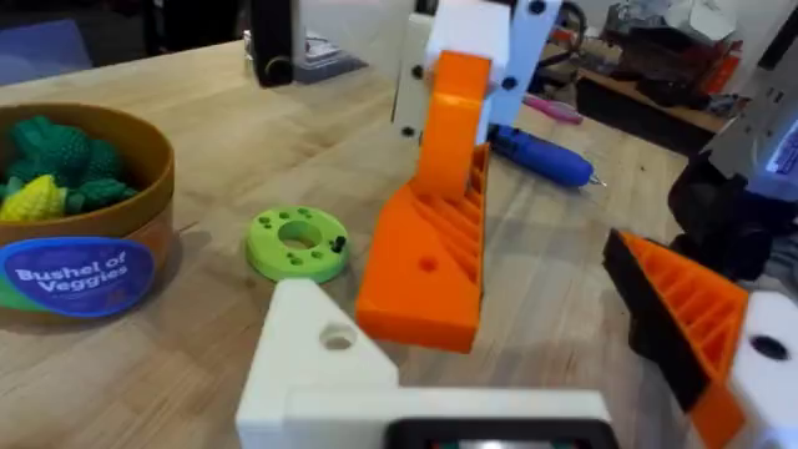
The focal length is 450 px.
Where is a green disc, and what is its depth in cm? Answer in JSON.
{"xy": [297, 237], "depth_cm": 41.5}
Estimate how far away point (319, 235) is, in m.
0.408
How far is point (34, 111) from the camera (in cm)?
31.6
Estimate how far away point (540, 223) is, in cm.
54.3
